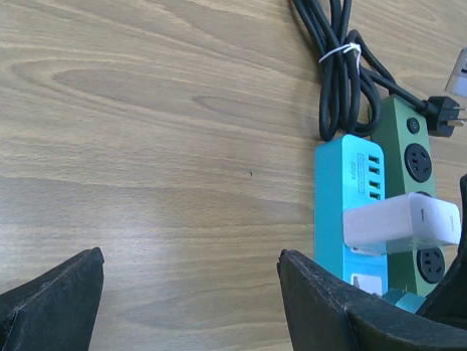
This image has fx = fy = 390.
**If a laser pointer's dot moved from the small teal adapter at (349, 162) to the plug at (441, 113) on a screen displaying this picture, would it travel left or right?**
right

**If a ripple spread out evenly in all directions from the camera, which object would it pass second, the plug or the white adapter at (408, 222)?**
the plug

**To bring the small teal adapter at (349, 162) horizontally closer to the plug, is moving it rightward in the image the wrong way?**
no

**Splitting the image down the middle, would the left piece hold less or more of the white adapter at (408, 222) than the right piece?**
less

